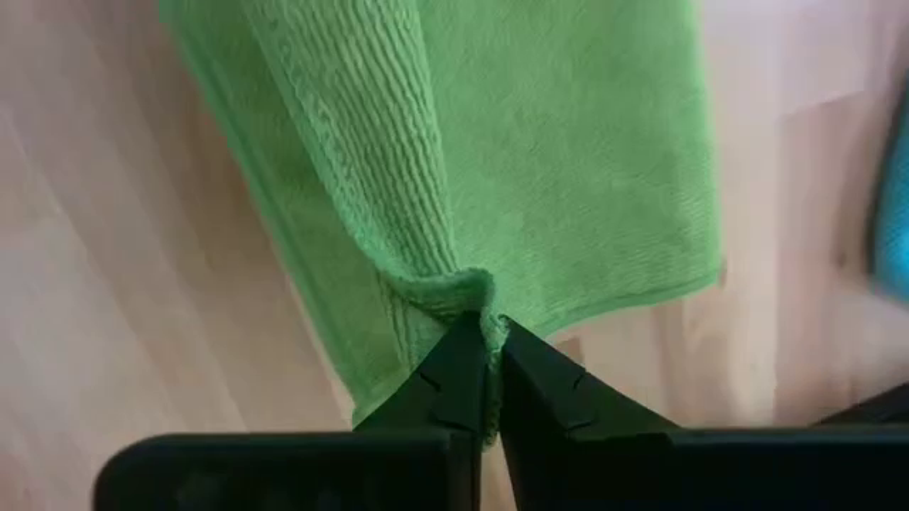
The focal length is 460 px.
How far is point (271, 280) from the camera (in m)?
0.13
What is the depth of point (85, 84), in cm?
10.9
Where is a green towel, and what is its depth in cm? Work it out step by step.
Location: (469, 135)
Edge pixels: (261, 210), (696, 41)
Size in pixels = √((696 - 261)² + (210 - 41)²) = 467 px
Real size ≈ 13.7 cm
Distance from the camera = focal length × real size / size in pixels = 460 × 13.7 / 467 = 13.5 cm
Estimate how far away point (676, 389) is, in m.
0.19
